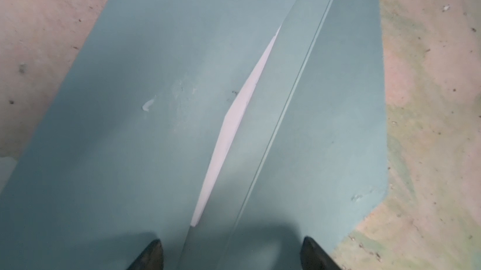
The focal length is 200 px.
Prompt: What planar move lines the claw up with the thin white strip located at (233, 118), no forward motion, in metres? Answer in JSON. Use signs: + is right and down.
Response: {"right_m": 0.003, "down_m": -0.047}

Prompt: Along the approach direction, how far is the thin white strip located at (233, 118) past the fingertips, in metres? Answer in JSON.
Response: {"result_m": 0.037}

